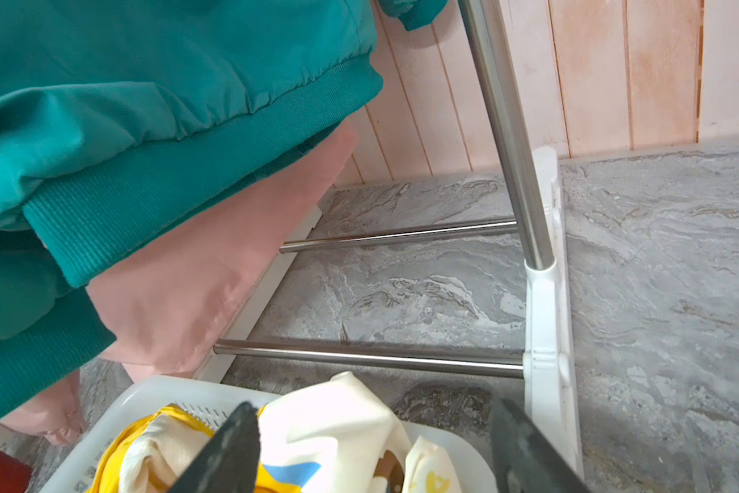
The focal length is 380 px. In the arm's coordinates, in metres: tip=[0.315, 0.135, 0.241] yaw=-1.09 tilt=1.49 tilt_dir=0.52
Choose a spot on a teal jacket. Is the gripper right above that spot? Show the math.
Teal jacket: pixel (115, 34)
Where the gripper would land: below the picture
Offset right in the picture ~ -0.137 m
Offset up in the picture ~ 0.207 m
Picture right, in the arm's axes = (cos(yaw), sin(yaw)) = (cos(-1.09), sin(-1.09)) = (0.462, -0.887)
Picture up, in the arm's axes = (-sin(yaw), cos(yaw)) = (0.887, 0.462)
Move = offset right * picture right + offset up * picture up = -0.137 * (0.462, -0.887) + 0.207 * (0.887, 0.462) = (0.120, 0.217) m
Target = tip + move = (0.315, 0.135) + (0.120, 0.217) = (0.435, 0.352) m
Length of the move = sqrt(0.120**2 + 0.217**2) = 0.248 m
Lined up (within 0.02 m)? 0.248 >= 0.02, so no
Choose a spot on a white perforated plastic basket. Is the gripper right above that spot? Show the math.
White perforated plastic basket: pixel (206, 399)
Where the gripper would land: below the picture
Offset right in the picture ~ -0.188 m
Offset up in the picture ~ 0.115 m
Picture right, in the arm's axes = (cos(yaw), sin(yaw)) = (cos(-1.09), sin(-1.09)) = (0.462, -0.887)
Picture up, in the arm's axes = (-sin(yaw), cos(yaw)) = (0.887, 0.462)
Move = offset right * picture right + offset up * picture up = -0.188 * (0.462, -0.887) + 0.115 * (0.887, 0.462) = (0.015, 0.220) m
Target = tip + move = (0.315, 0.135) + (0.015, 0.220) = (0.330, 0.355) m
Length of the move = sqrt(0.015**2 + 0.220**2) = 0.221 m
Lined up (within 0.02 m)? 0.221 >= 0.02, so no
